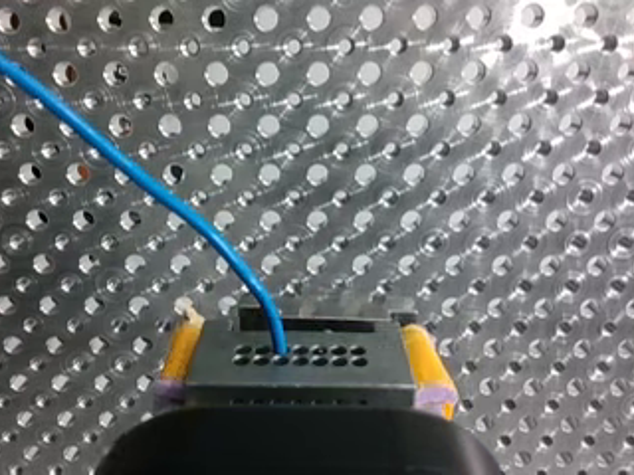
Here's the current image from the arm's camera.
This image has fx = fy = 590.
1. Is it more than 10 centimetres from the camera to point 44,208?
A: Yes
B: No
A: Yes
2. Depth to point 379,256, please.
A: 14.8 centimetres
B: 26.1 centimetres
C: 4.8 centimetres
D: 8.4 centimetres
B: 26.1 centimetres
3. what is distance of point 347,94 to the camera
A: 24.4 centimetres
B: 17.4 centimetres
A: 24.4 centimetres
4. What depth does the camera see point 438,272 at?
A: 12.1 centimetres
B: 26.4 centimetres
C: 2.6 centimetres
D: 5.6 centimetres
B: 26.4 centimetres
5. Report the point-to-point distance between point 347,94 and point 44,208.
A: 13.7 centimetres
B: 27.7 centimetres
A: 13.7 centimetres
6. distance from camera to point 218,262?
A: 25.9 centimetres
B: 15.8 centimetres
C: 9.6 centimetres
A: 25.9 centimetres
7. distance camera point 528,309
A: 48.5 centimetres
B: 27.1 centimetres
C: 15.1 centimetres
B: 27.1 centimetres
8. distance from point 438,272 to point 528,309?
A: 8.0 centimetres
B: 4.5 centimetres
B: 4.5 centimetres
